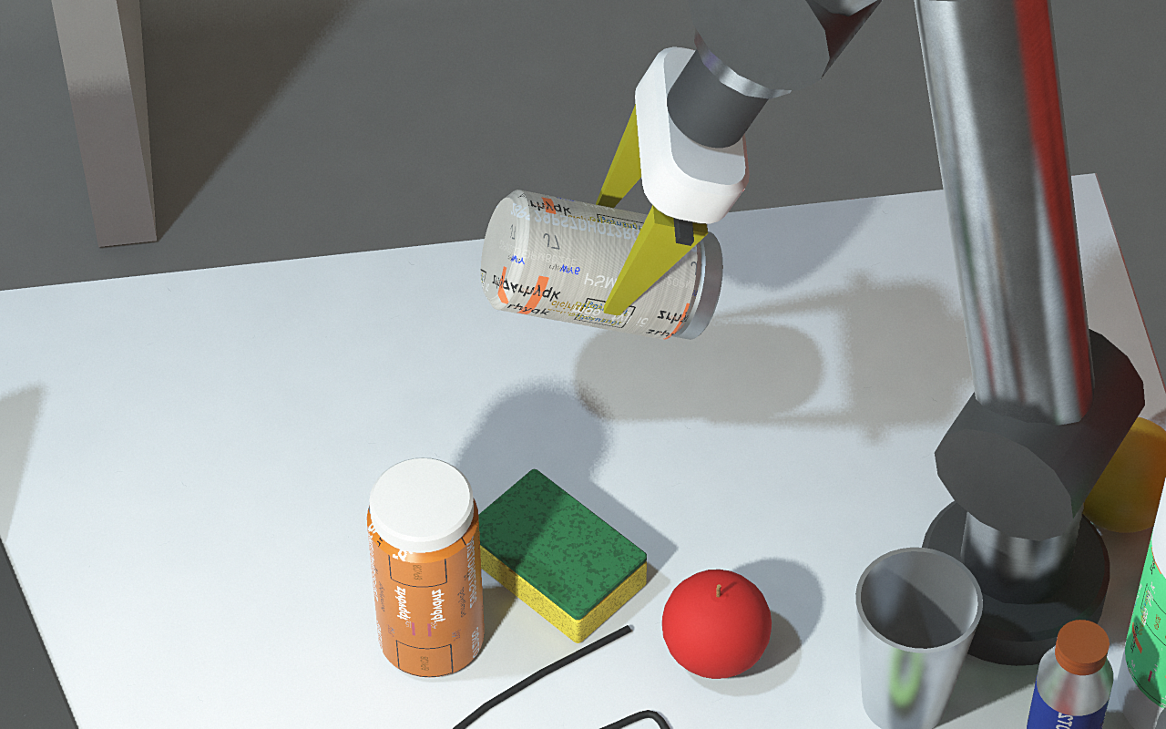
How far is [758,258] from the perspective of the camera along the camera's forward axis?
2.135 meters

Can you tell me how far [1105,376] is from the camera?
1.810m

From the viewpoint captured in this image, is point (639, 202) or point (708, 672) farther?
point (639, 202)

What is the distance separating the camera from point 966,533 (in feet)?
6.274

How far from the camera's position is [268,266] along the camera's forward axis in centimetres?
213.2

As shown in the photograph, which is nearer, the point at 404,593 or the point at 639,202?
the point at 404,593

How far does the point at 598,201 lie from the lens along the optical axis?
1.970 metres

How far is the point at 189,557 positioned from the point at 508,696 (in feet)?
0.754

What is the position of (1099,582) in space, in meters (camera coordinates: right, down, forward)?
(0.319, 0.134, 1.927)

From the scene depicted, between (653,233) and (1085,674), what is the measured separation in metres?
0.360

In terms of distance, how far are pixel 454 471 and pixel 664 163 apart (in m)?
0.219

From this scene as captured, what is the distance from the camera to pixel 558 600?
1.922 m

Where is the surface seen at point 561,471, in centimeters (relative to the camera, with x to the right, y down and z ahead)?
(-1.4, 6.9, 202.4)

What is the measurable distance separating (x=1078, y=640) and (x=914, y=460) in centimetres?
25.1

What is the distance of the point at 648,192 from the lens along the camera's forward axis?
1830 millimetres

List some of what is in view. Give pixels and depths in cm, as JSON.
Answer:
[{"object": "cup", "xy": [916, 617], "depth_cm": 189.4}, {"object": "ball", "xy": [1130, 482], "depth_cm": 193.9}]

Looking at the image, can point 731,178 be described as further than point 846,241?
No

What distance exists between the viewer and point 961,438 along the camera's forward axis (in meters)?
1.798
